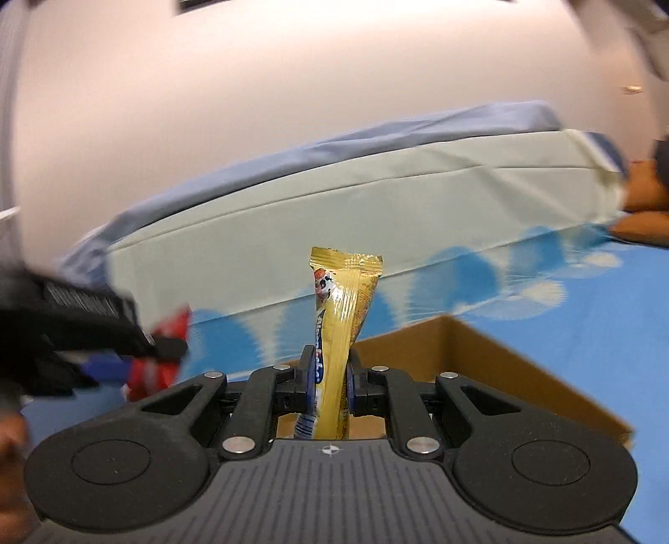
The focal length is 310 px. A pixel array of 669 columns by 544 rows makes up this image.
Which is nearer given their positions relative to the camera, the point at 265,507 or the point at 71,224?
the point at 265,507

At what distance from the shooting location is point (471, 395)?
0.260ft

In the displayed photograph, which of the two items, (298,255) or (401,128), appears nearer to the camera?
(298,255)

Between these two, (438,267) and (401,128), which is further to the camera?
(401,128)

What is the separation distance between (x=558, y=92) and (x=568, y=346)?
1165 millimetres

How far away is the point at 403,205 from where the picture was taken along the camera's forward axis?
701mm

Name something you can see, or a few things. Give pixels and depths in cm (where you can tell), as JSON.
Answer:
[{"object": "grey-blue cover", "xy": [292, 167], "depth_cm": 69.9}, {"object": "plain wall", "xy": [292, 75], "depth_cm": 76.3}, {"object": "yellow snack bar", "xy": [340, 334], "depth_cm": 12.7}, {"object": "cardboard box", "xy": [501, 372], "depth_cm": 30.1}, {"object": "red packet", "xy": [150, 377]}]

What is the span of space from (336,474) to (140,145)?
96.6cm

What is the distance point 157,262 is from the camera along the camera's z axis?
634mm

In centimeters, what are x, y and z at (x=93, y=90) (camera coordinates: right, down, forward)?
(-78.6, -62.8, 66.6)

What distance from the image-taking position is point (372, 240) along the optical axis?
2.257ft

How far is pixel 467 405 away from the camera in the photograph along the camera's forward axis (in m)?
0.070

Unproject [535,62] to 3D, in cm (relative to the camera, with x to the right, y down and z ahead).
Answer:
(87.3, -92.2, 86.9)

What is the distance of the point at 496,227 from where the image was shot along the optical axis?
0.722 meters

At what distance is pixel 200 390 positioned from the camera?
0.080 meters

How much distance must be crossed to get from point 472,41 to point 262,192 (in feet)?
3.241

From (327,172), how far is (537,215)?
59.9 centimetres

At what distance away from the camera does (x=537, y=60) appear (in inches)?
34.26
